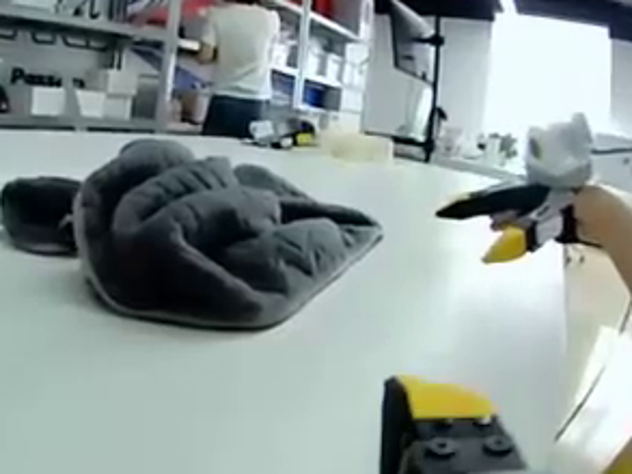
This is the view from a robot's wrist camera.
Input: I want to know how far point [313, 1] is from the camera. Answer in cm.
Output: Around 490.0 cm
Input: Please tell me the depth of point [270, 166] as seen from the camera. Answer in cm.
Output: Around 98.8 cm
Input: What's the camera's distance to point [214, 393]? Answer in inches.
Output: Around 8.2 in
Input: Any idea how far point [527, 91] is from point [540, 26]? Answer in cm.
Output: Around 94.2 cm
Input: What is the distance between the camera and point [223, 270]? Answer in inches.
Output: Around 10.2 in
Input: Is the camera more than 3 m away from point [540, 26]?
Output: Yes
